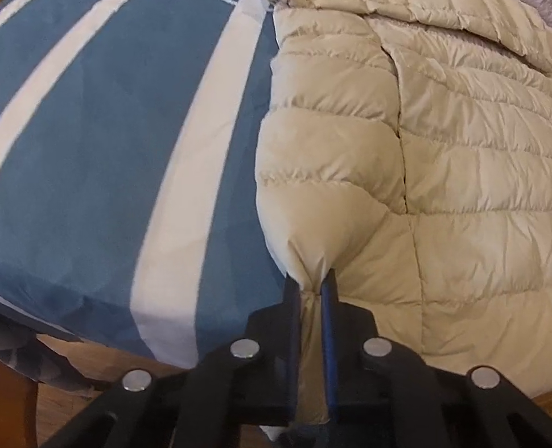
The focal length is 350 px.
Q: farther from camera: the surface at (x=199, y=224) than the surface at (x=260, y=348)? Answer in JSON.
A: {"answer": true}
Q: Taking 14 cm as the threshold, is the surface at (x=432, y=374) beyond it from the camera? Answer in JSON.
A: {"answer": false}
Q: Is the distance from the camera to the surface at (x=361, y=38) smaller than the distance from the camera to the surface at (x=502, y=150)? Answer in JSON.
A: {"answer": false}
